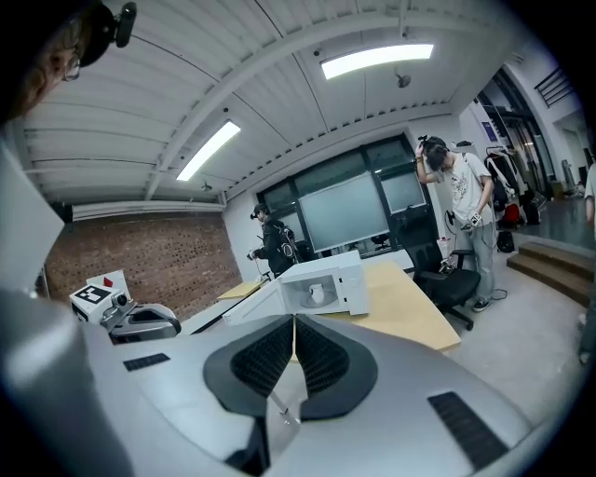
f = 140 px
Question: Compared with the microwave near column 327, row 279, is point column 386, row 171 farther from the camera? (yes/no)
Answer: yes

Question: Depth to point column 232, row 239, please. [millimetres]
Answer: 3550

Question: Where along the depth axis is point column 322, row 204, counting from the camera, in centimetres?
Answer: 293.2

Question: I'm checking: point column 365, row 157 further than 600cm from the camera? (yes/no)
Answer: no

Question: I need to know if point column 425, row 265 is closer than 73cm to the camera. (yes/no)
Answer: no

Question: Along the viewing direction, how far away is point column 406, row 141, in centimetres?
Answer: 202.5

